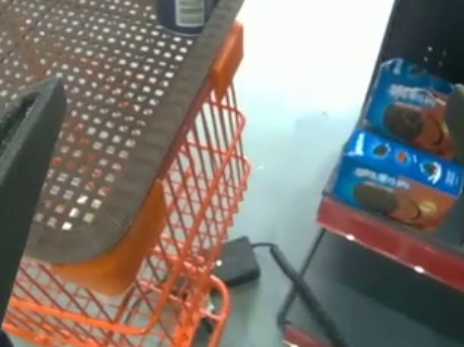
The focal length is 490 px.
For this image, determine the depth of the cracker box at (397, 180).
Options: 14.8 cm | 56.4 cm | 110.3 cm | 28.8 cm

56.4 cm

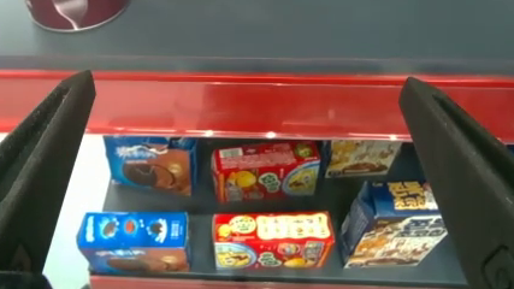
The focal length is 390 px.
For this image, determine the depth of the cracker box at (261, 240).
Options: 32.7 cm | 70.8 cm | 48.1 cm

48.1 cm

